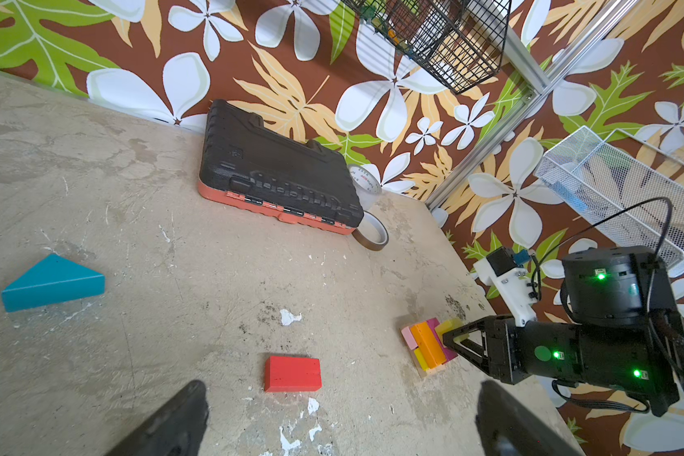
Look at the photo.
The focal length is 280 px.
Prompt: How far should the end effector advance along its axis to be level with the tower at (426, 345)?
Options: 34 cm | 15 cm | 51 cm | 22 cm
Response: 22 cm

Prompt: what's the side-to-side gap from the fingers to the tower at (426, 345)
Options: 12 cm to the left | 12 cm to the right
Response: 12 cm to the right

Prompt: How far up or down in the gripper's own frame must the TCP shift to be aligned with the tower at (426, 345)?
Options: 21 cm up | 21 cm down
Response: 21 cm down

